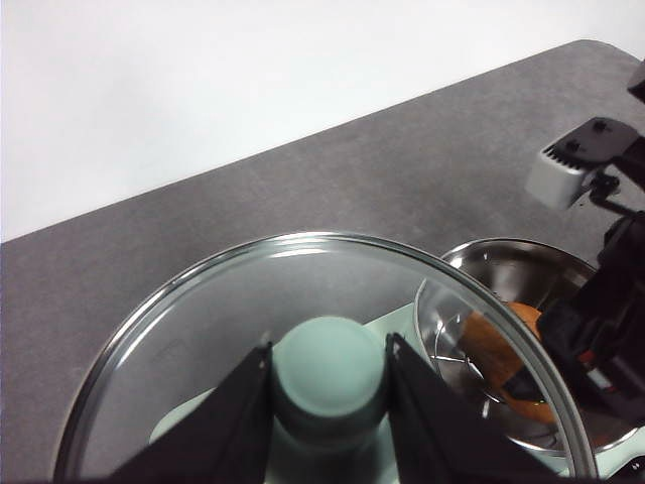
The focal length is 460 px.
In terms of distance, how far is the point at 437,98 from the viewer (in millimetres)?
708

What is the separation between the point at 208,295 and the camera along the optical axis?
176mm

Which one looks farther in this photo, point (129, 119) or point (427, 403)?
point (129, 119)

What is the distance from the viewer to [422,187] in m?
0.589

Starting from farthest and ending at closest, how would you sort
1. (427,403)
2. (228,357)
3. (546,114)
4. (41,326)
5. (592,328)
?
(546,114) > (41,326) > (592,328) > (228,357) > (427,403)

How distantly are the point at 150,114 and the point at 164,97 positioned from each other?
0.025 meters

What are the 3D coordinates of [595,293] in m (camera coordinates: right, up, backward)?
(0.162, -0.032, -0.281)

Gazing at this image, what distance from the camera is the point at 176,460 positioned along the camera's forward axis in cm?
7.1

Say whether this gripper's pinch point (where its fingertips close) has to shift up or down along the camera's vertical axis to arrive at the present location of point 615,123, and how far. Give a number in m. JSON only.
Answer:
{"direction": "up", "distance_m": 0.096}

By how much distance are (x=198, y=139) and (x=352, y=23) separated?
237 millimetres

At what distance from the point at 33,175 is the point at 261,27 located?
29.2 cm

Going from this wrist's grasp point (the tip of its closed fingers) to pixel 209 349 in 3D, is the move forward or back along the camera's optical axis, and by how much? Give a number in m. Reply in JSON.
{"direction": "forward", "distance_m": 0.047}

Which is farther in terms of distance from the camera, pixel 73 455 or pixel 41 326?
pixel 41 326

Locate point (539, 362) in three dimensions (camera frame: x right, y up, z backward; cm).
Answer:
(7.2, -4.1, -15.9)

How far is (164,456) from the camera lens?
0.237ft

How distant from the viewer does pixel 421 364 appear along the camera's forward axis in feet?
0.333

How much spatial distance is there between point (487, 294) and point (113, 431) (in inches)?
5.45

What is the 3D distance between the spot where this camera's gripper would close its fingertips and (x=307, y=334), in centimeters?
1.5

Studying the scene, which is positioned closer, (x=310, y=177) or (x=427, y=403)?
(x=427, y=403)

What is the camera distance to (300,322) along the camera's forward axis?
0.199 meters

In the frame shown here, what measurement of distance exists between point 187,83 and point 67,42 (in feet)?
0.397

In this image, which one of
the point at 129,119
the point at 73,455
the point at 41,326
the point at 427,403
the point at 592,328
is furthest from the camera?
the point at 129,119

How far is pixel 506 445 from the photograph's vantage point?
7.3 cm

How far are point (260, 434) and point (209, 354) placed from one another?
7.2 centimetres

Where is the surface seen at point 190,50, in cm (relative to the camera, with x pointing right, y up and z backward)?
(-14.7, 20.3, -48.7)

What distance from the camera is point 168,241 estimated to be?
1.730 feet

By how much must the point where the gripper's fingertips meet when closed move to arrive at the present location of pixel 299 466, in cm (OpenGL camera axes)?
(-0.8, -2.6, 1.0)
